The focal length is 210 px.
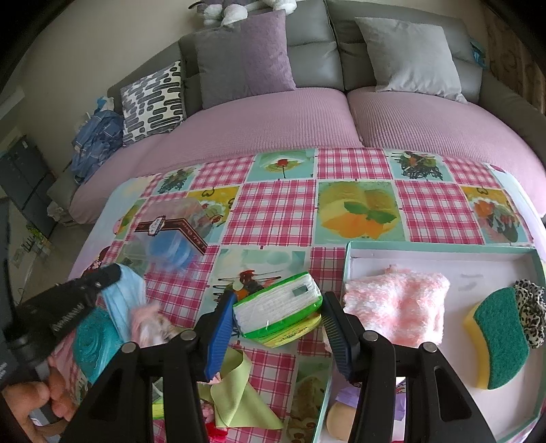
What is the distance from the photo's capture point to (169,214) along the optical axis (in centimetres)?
24.8

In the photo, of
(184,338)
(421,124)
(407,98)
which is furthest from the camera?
(407,98)

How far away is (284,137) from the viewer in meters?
0.43

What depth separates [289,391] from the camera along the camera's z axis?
159 mm

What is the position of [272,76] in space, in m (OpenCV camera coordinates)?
(-0.015, -0.610, 0.606)

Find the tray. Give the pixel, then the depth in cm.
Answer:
(444, 248), 17.1 cm

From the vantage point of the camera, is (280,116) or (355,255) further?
(280,116)

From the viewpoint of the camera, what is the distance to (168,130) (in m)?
0.82

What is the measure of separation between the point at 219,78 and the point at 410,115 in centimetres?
70.7

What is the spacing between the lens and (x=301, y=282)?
0.363 feet

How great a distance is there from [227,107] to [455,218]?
0.79m

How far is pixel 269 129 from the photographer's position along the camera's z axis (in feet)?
1.53

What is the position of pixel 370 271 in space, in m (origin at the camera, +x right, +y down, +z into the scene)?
(0.098, 0.032, 0.205)

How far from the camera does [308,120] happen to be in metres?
0.46

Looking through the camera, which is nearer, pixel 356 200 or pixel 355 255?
pixel 355 255

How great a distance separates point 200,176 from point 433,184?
431 mm

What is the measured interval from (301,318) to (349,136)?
17.61 inches

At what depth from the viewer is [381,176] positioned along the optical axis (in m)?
0.29
